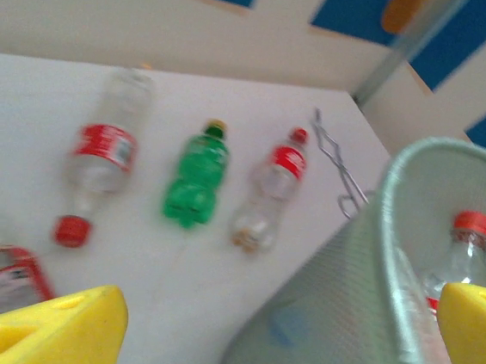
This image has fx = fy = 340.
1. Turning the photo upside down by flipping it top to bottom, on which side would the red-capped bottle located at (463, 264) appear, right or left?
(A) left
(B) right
(B)
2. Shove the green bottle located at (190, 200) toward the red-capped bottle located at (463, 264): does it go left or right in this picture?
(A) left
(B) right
(B)
